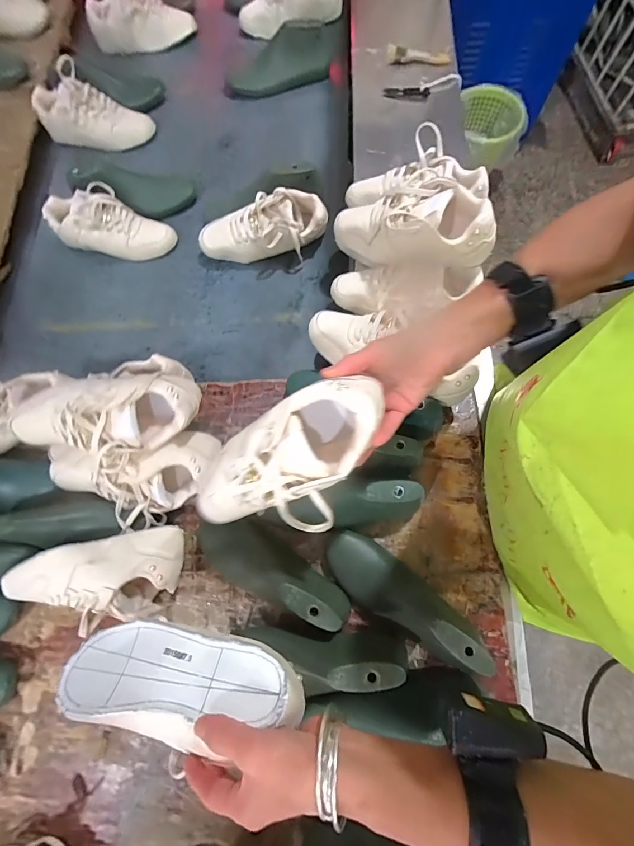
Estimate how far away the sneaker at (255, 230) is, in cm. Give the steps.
Edge pixels: (198, 234), (328, 218)
True span across the line of sight ≈ 25.8 cm
Span in pixels = √((328 - 198)² + (234 - 218)²) = 131 px
Focal length ≈ 360 px
Depth = focal length × true span / span in pixels = 360 × 25.8 / 131 = 70.9 cm
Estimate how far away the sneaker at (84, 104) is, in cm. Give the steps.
Edge pixels: (55, 64), (152, 138)
True span across the line of sight ≈ 28.2 cm
Span in pixels = √((152 - 55)² + (138 - 64)²) = 122 px
Depth = focal length × true span / span in pixels = 360 × 28.2 / 122 = 83.2 cm
